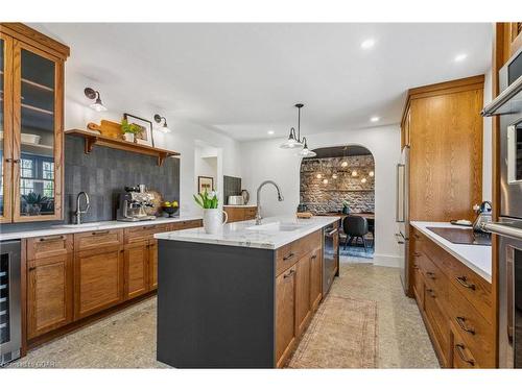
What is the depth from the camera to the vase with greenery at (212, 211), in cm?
177.2
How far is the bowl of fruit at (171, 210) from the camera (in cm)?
368.9
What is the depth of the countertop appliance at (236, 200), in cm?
573.0
